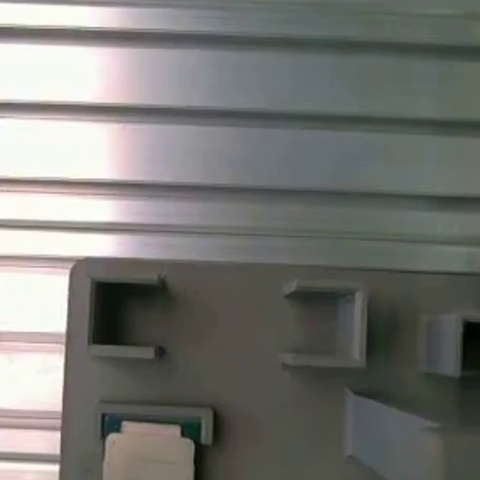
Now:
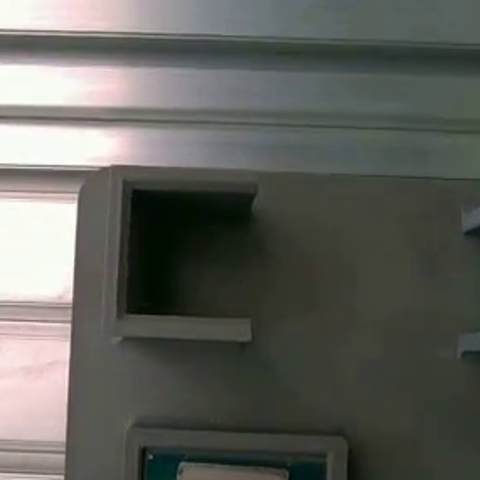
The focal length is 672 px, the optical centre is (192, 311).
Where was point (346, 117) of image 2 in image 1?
[220, 228]
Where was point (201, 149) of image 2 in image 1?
[138, 246]
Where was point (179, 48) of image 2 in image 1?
[126, 188]
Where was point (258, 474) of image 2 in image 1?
[164, 427]
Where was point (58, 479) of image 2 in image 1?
[56, 432]
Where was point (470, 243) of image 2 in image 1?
[287, 301]
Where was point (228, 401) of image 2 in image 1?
[151, 389]
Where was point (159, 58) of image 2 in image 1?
[114, 193]
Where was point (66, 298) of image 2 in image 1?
[61, 331]
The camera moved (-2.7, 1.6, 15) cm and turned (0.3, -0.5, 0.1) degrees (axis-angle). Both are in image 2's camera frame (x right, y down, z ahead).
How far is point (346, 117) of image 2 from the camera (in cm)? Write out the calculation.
In image 1: (220, 228)
Lens distortion: small
With the camera's turn undone = (220, 228) rotated by (-0.3, 0.5, -0.1) degrees = (226, 231)
Shift in x = 226 - 346 = -120 px
Pixels from centre = 226 - 192 = 34 px
Depth = (focal length · move right - pixels from centre · move ahead) / shift = (672 · (-2.7) - 34 · 15) / (-120) = (-1814.4 - 510) / (-120) = -2324.4 / (-120) = 19.4 cm
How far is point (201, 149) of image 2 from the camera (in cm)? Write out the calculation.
In image 1: (138, 246)
Lens distortion: small
With the camera's turn undone = (138, 246) rotated by (-0.3, 0.5, -0.1) degrees = (144, 250)
Shift in y = 250 - 149 = 101 px
Pixels from centre = 250 - 311 = -61 px
Depth = (focal length · move down - pixels from centre · move ahead) / shift = (672 · 1.6 - (-61) · 15) / 101 = (1075.2 - (-915)) / 101 = 1990.2 / 101 = 19.7 cm
